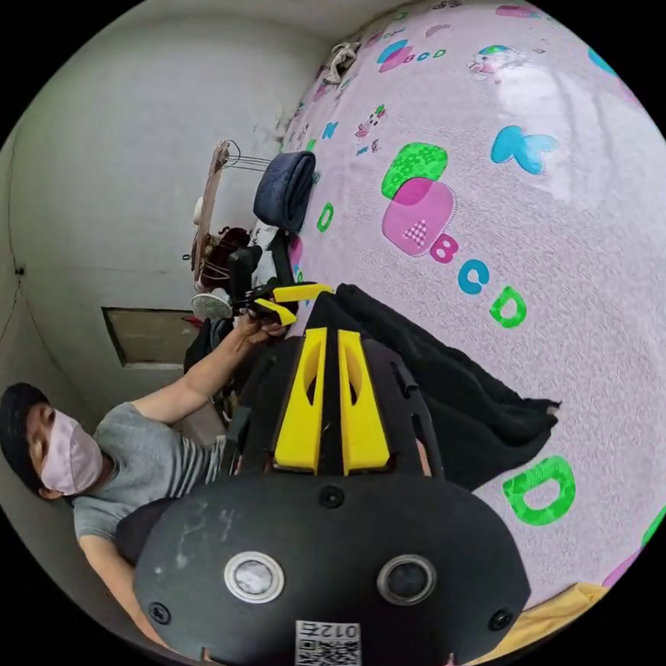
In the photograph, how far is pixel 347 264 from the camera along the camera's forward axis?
0.992m

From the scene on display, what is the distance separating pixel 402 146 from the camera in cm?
68.6

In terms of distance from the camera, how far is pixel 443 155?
0.535 meters

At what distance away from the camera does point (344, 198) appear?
103.6cm

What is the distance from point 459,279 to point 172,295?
464.8 centimetres

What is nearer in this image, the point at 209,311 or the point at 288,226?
the point at 288,226

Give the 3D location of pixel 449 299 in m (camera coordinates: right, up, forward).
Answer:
(0.338, 0.095, 0.566)

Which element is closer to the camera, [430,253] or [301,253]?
[430,253]

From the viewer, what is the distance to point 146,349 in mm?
4091

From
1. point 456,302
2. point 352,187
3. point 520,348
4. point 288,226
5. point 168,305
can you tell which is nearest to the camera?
point 520,348

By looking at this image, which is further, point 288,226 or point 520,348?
point 288,226

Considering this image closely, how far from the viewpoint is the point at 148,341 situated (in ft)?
12.969

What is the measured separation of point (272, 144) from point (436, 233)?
3252 millimetres

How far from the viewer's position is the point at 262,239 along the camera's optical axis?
6.576ft

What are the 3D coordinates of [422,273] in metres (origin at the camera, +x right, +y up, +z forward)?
(0.290, 0.190, 0.645)

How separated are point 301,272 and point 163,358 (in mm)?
5319

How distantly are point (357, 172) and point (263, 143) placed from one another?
260.1 centimetres

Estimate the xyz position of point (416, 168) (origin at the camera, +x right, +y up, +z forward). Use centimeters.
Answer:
(32.0, 62.6, 64.0)

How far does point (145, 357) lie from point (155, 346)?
1.876 feet

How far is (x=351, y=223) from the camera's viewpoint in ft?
3.212

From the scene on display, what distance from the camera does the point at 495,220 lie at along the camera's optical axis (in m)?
0.431

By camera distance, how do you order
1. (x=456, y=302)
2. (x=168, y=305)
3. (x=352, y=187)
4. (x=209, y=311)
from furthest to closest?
1. (x=168, y=305)
2. (x=209, y=311)
3. (x=352, y=187)
4. (x=456, y=302)

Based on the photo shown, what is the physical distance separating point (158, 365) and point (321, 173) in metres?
5.909
